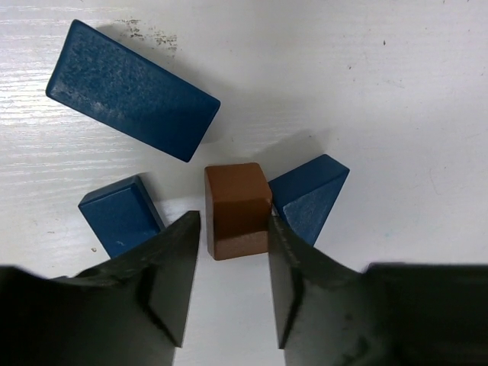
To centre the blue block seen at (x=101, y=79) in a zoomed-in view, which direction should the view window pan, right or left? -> left
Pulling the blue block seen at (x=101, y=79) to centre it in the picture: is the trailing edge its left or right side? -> left
